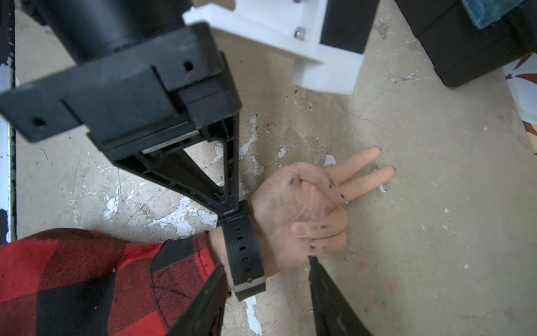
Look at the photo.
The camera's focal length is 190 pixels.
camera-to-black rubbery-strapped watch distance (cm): 13.3
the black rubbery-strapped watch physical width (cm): 2.2
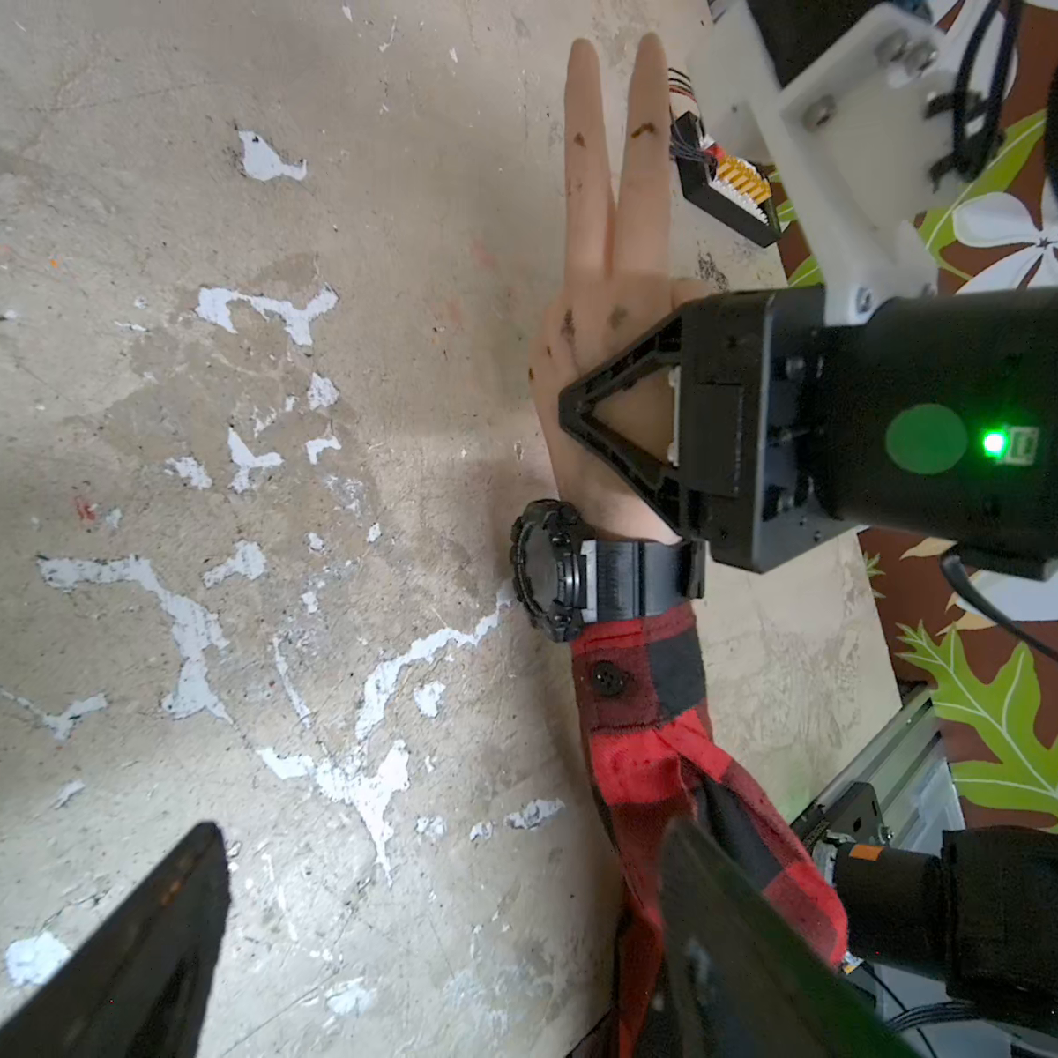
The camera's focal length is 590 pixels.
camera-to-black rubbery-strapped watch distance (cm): 23.8
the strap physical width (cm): 2.7
